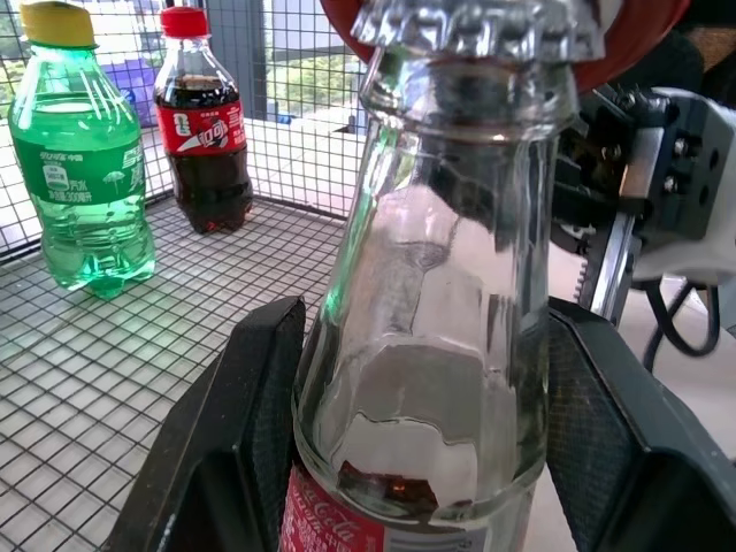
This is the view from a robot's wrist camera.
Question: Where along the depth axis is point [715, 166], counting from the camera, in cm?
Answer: It's 12.7 cm away.

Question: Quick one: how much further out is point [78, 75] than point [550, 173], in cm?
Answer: 15.8 cm more distance.

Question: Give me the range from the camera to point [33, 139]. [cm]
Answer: About 22.8 cm from the camera.

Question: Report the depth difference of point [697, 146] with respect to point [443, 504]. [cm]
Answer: The gap is 5.3 cm.

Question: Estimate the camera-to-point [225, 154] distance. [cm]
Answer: 33.1 cm from the camera.

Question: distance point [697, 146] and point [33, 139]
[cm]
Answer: Roughly 28.3 cm in a straight line.

